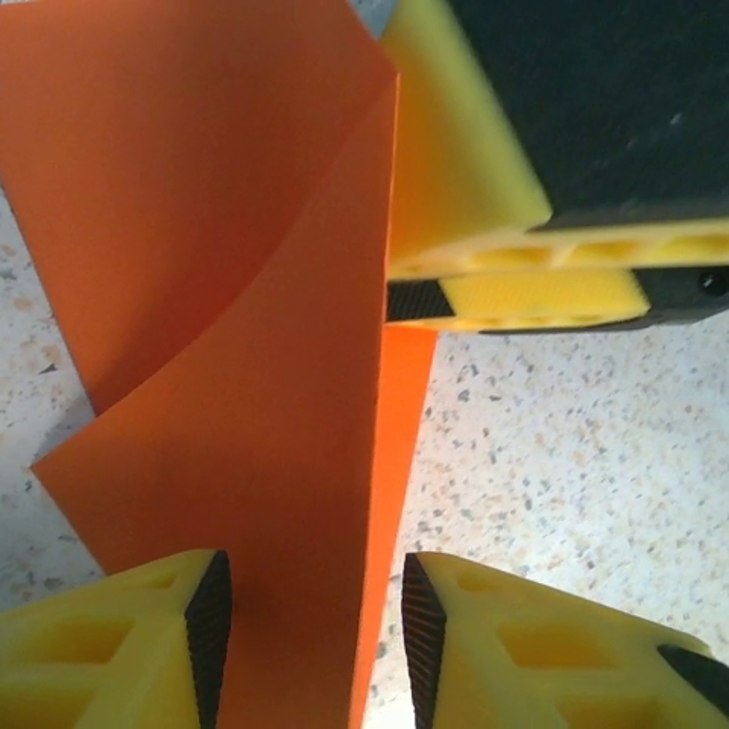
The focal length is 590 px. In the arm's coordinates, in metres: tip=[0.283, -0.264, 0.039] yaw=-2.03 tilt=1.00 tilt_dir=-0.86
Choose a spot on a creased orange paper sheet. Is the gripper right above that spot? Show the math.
Creased orange paper sheet: pixel (151, 205)
Going straight down, the gripper lands at: (240, 588)
Offset right in the image ≈ -0.030 m
Offset up in the image ≈ 0.072 m
Image right, in the arm's axes = (cos(yaw), sin(yaw)) = (cos(-2.03), sin(-2.03)) = (-0.443, -0.896)
Image up, in the arm's axes = (-sin(yaw), cos(yaw)) = (0.896, -0.443)
Move = offset right * image right + offset up * image up = -0.030 * (-0.443, -0.896) + 0.072 * (0.896, -0.443) = (0.078, -0.005) m
New position = tip + move = (0.283, -0.264) + (0.078, -0.005) = (0.361, -0.269) m
Length of the move = sqrt(0.078^2 + (-0.005)^2) = 0.078 m
Lined up (within 0.02 m)? 0.078 >= 0.02, so no
